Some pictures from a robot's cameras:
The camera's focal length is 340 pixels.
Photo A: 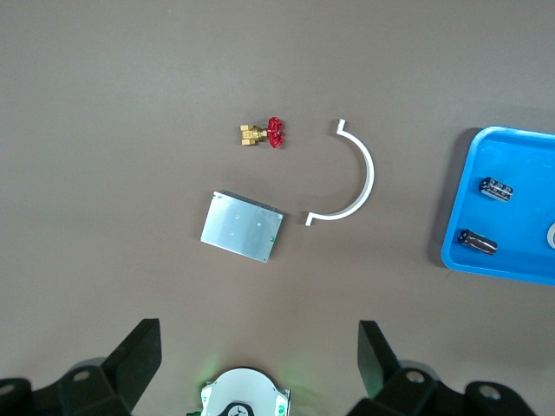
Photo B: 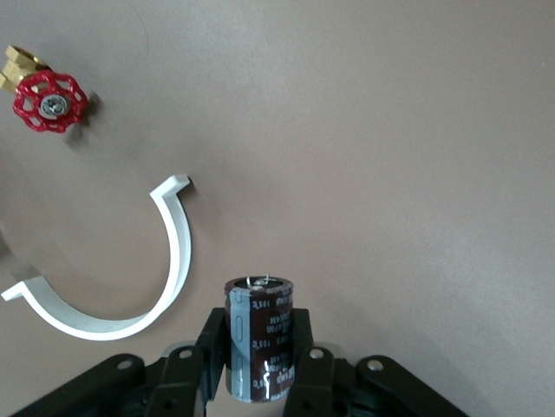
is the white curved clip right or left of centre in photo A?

right

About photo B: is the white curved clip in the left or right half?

left

